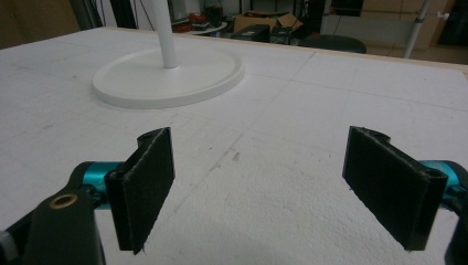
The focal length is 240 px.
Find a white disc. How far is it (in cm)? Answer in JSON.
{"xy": [134, 83], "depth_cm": 30.0}
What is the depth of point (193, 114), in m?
0.255
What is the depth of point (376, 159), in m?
0.081
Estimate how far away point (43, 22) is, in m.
1.565
